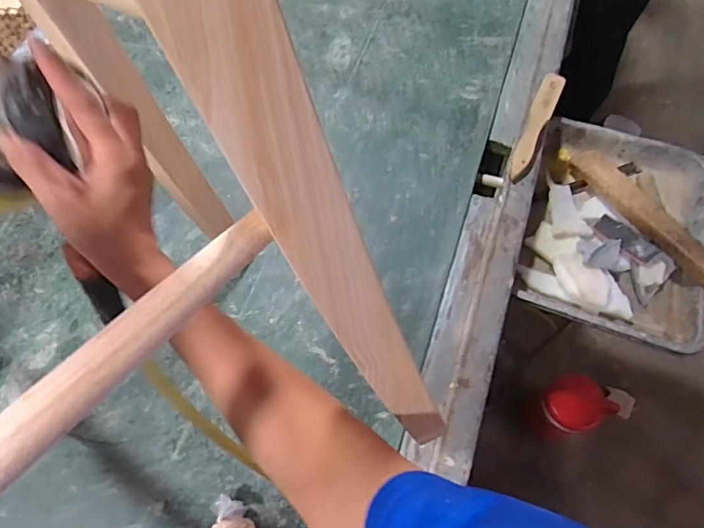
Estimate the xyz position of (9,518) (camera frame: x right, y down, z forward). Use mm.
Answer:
(-384, 285, 564)

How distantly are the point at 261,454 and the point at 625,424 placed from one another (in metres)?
1.19

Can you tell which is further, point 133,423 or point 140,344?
point 133,423

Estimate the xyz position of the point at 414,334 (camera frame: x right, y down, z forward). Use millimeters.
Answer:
(83, 93, 659)

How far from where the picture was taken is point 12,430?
19.8 centimetres

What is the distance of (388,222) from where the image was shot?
2.376 feet

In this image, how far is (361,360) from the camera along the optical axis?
1.154ft

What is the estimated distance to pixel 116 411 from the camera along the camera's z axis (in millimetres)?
612

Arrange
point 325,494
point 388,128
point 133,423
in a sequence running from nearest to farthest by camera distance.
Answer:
1. point 325,494
2. point 133,423
3. point 388,128

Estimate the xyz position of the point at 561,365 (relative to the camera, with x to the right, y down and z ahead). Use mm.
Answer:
(580, 279, 1384)

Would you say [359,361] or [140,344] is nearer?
[140,344]

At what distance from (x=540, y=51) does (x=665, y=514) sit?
3.540 feet

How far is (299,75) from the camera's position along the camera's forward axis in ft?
0.69

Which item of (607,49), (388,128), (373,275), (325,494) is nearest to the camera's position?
(373,275)

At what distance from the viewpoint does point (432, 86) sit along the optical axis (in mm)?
816

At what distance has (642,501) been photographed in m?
1.18

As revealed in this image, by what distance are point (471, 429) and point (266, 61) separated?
1.740 ft

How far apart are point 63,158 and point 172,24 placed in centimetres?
18.9

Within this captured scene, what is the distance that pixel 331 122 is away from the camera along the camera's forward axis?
2.593 ft

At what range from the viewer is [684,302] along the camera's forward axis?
0.73m

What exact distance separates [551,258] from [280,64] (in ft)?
2.18

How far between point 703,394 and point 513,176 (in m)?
0.99

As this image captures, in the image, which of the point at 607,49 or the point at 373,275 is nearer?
the point at 373,275
